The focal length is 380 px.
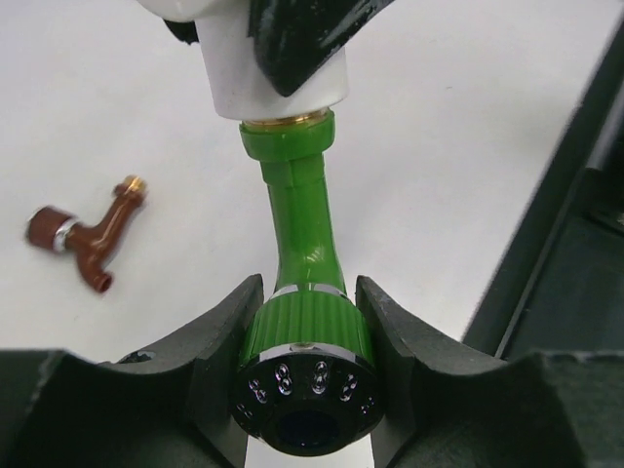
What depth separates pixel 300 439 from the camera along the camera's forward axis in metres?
0.093

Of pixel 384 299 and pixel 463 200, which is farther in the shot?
pixel 463 200

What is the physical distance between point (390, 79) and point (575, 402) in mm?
457

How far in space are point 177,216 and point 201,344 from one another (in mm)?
296

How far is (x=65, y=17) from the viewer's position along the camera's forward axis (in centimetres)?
45.3

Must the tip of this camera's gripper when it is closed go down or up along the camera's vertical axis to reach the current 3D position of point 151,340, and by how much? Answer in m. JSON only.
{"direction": "down", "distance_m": 0.066}

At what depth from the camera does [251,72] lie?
9.0 centimetres

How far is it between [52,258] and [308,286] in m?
0.317

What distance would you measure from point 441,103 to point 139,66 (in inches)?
13.50

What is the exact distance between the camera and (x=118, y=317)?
0.321m

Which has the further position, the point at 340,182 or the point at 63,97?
the point at 63,97

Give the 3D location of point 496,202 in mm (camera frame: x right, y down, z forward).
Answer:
(183, -38, 382)

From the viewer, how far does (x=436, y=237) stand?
36.4 cm

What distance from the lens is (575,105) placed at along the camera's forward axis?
1.435 ft

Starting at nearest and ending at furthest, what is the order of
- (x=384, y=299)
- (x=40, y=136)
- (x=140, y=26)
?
(x=384, y=299), (x=40, y=136), (x=140, y=26)

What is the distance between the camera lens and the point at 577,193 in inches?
15.24

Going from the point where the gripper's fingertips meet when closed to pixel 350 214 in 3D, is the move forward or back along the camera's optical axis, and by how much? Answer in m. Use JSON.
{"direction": "forward", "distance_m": 0.220}

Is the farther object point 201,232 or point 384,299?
point 201,232

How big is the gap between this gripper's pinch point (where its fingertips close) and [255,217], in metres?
0.223

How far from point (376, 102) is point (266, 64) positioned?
0.372m

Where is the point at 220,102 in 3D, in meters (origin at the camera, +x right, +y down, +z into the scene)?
(-0.024, -0.035, 0.098)

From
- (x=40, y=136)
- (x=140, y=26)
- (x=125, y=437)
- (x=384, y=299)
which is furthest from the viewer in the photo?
(x=140, y=26)

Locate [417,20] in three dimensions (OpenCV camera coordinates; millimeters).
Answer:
(131, -277, 479)

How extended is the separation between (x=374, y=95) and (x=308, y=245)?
0.355 metres

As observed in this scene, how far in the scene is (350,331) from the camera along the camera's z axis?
0.300ft

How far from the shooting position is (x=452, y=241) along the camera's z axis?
0.363 metres

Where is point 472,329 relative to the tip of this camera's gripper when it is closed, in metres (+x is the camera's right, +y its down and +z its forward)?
(0.139, 0.060, 0.182)
